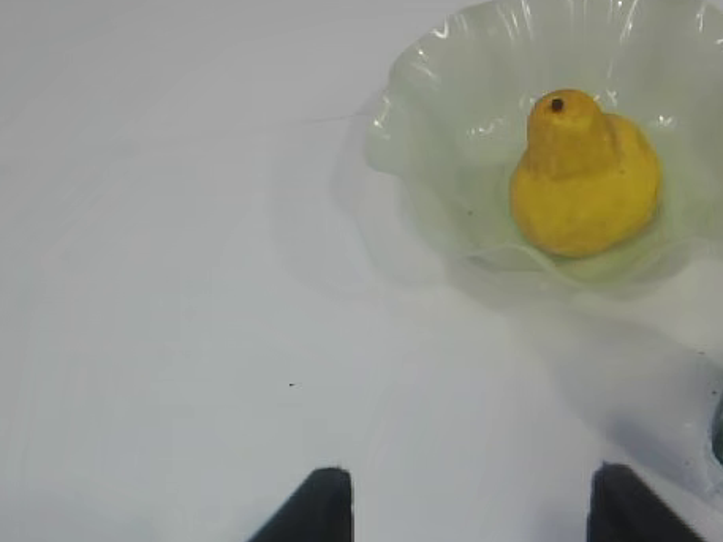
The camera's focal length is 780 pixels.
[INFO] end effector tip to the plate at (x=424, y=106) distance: 346 mm.
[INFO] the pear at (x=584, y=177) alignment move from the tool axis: Right by 56 mm, up by 4 mm.
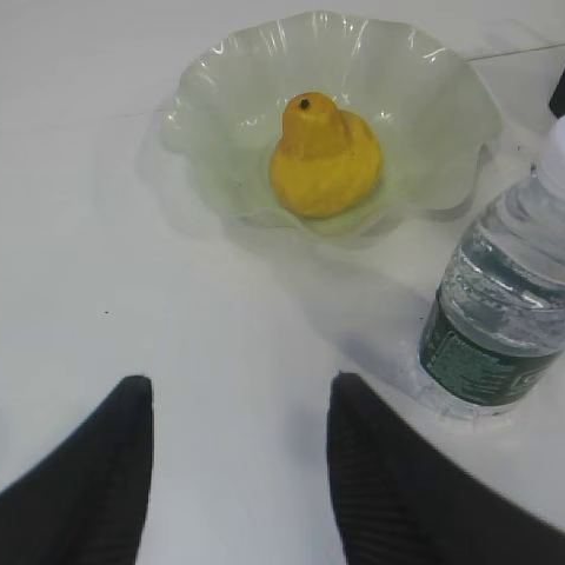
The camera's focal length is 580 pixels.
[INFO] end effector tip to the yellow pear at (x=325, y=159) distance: 262 mm.
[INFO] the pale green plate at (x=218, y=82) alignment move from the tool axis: Left by 12 mm, up by 43 mm.
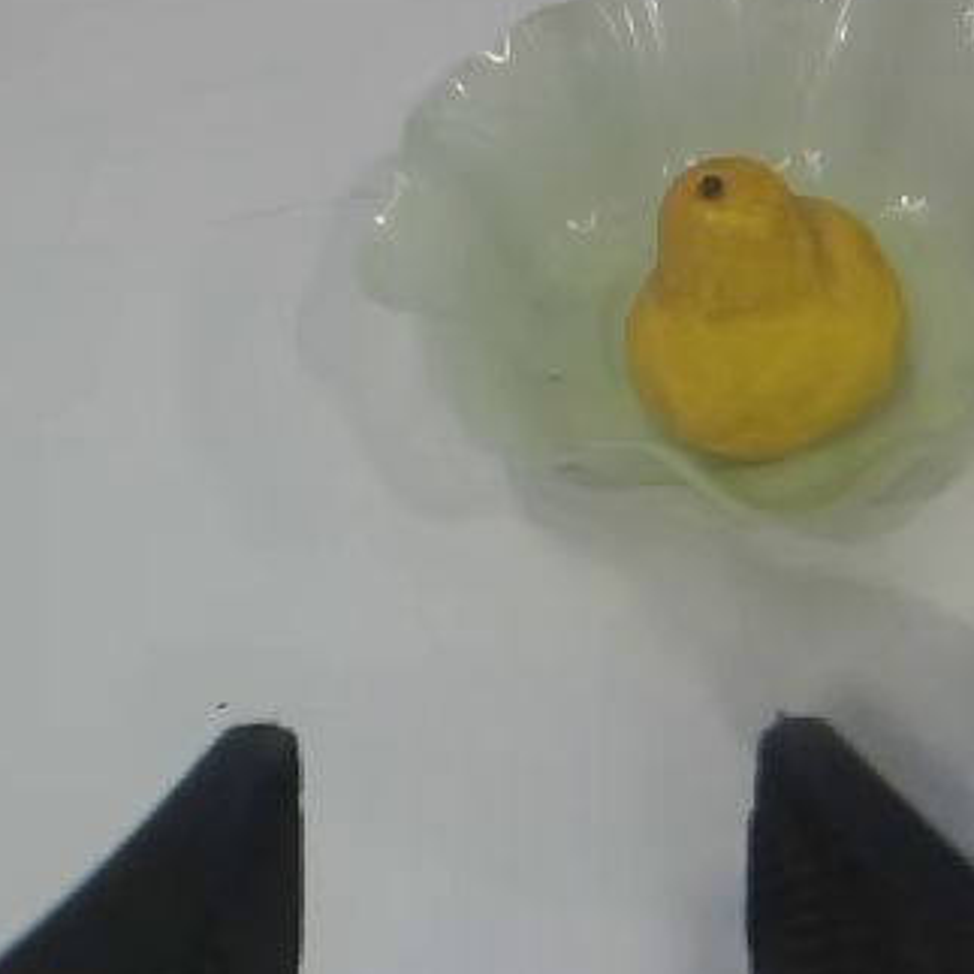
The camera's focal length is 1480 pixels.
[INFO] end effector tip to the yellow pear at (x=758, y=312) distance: 263 mm.
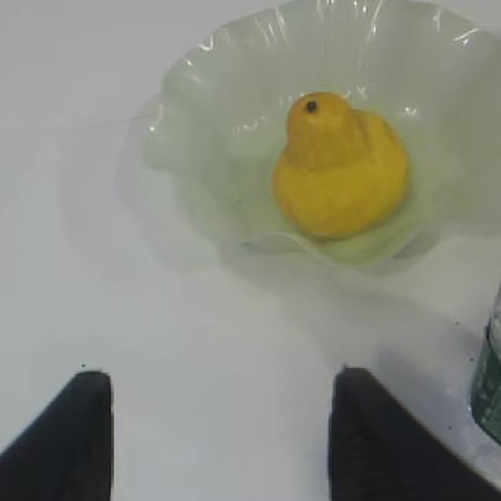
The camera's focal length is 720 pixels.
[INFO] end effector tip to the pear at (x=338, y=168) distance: 266 mm.
